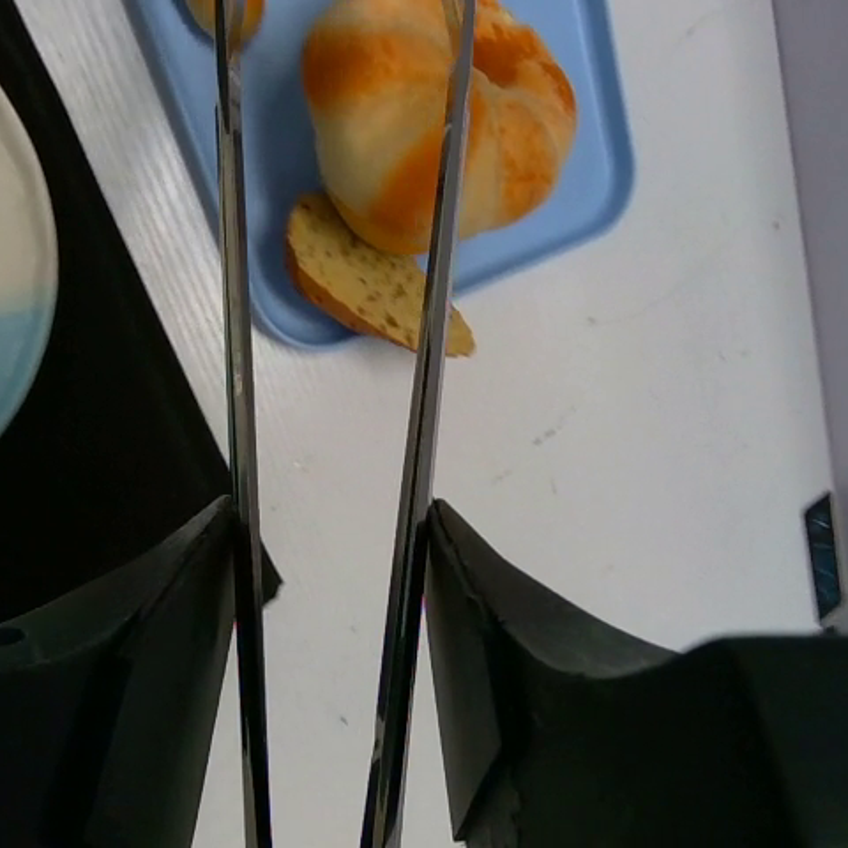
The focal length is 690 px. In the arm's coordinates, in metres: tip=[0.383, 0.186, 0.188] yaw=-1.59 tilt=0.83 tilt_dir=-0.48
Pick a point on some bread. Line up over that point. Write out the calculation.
Bread: at (370, 290)
Where the gripper would land: (183, 417)
Error right in the image ~ 0.075 m
Error up in the image ~ 0.053 m
Image right, in the arm's axes = (cos(yaw), sin(yaw)) = (cos(-1.59), sin(-1.59)) = (-0.019, -1.000)
Image up, in the arm's axes = (-sin(yaw), cos(yaw)) = (1.000, -0.019)
Move = error right * image right + error up * image up = 0.075 * (-0.019, -1.000) + 0.053 * (1.000, -0.019) = (0.052, -0.076) m
Goal = tip + move = (0.383, 0.186) + (0.052, -0.076) = (0.435, 0.110) m
Distance to move = sqrt(0.052**2 + (-0.076)**2) = 0.092 m
Lined up already (within 0.02 m)? 0.092 >= 0.02, so no
